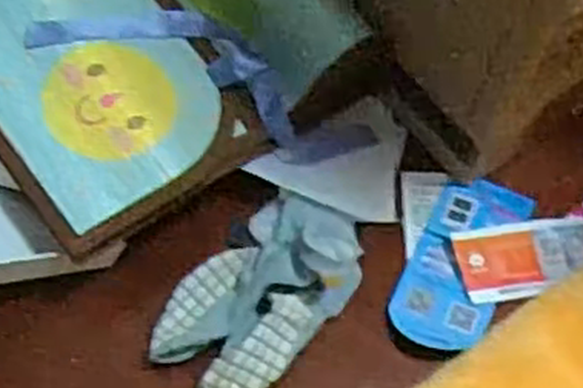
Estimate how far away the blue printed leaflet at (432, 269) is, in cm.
62.0
